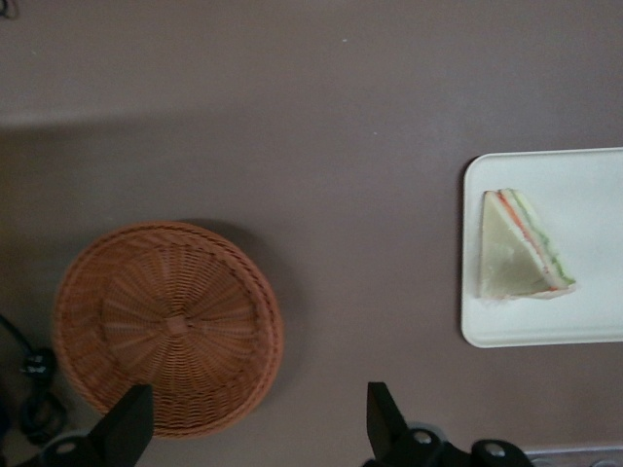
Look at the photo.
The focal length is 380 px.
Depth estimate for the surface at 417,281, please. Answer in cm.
51.9 centimeters, roughly.
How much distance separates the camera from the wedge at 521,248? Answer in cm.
Somewhere near 50.7 centimeters.
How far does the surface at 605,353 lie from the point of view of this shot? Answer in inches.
21.0 inches, roughly.
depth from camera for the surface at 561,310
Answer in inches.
Estimated at 20.6 inches.
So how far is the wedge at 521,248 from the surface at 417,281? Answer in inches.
Looks like 5.7 inches.
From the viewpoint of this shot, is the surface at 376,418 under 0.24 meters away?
yes
